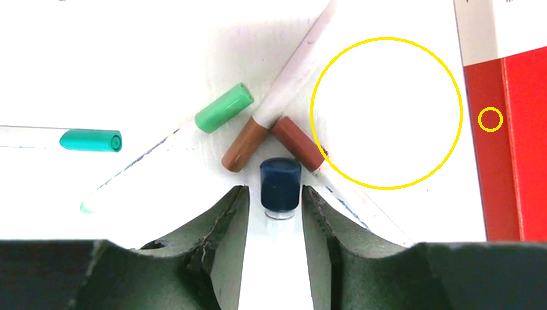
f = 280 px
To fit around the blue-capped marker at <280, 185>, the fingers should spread 0.02 m.
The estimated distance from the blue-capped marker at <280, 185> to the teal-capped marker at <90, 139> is 0.11 m.
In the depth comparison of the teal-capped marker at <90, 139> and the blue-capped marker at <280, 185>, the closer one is the blue-capped marker.
